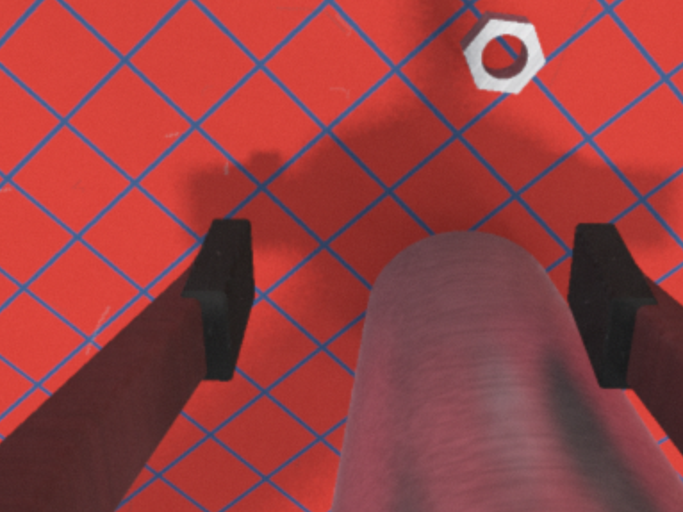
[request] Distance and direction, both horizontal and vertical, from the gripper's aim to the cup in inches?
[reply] Right: 0.5 in and down: 0.3 in.
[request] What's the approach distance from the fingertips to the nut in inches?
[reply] 1.5 in.
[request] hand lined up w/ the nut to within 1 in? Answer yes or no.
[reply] No.
